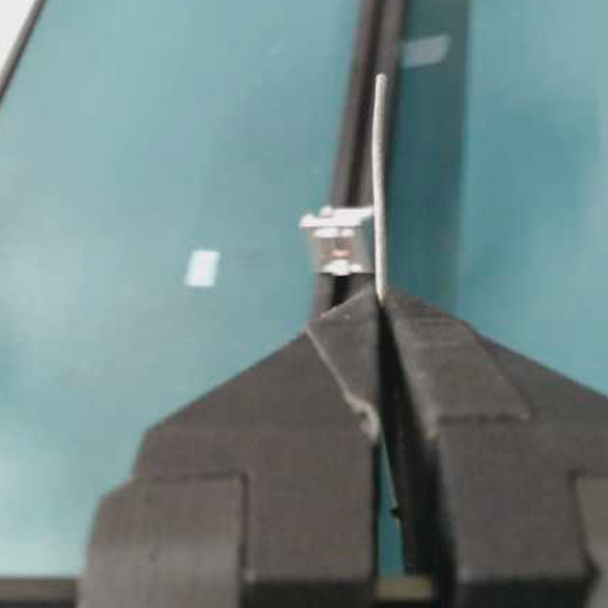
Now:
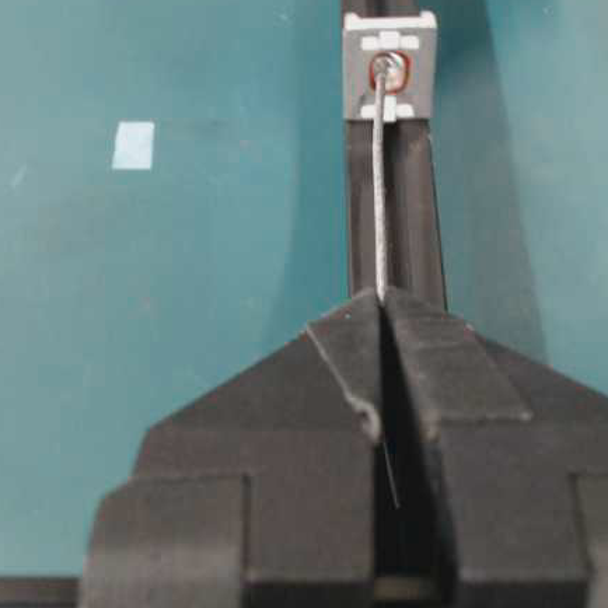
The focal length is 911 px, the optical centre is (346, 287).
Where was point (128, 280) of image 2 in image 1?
[186, 366]
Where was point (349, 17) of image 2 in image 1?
[307, 217]
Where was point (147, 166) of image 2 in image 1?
[210, 284]
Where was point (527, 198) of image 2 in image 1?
[466, 318]
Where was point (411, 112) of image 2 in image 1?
[360, 269]
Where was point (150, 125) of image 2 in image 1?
[215, 252]
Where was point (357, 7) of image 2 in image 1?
[343, 186]
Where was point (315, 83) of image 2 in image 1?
hidden
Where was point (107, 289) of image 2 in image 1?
[172, 371]
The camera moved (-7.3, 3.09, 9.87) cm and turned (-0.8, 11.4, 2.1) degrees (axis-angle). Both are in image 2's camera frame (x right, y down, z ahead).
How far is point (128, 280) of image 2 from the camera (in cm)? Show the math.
Match in image 1: (186, 366)
Lens distortion: small
Corrected for the turn = (186, 366) rotated by (0.8, -11.4, -2.1) degrees = (-7, 367)
Disparity in x = -7 - 128 = -135 px
Pixels from centre = -7 - 346 = -353 px
Depth = (focal length * move right - pixels from centre * move ahead) / disparity = (911 * (-7.3) - (-353) * 9.87) / (-135) = (-6650.3 - (-3484.11)) / (-135) = -3166.19 / (-135) = 23.5 cm
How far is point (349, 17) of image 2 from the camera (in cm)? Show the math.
Match in image 1: (307, 217)
Lens distortion: small
Corrected for the turn = (307, 217) rotated by (0.8, -11.4, -2.1) degrees = (118, 207)
Disparity in x = 118 - 349 = -231 px
Pixels from centre = 118 - 346 = -228 px
Depth = (focal length * move right - pixels from centre * move ahead) / disparity = (911 * (-7.3) - (-228) * 9.87) / (-231) = (-6650.3 - (-2250.36)) / (-231) = -4399.94 / (-231) = 19.0 cm
